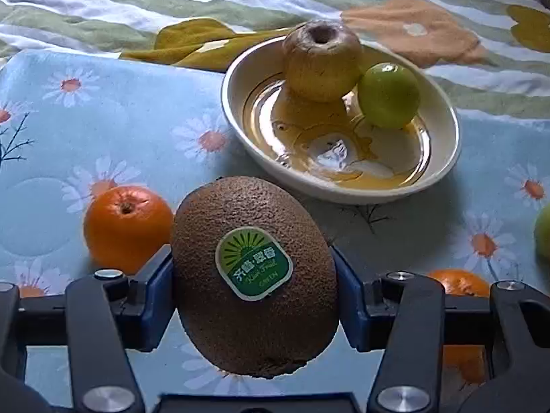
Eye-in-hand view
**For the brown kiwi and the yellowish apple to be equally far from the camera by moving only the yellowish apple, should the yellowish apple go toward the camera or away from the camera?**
Toward the camera.

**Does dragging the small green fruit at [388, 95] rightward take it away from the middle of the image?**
Yes.

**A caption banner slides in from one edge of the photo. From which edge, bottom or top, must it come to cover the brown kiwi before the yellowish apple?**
Bottom.

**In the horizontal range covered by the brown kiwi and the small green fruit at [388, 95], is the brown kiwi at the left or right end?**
Left.

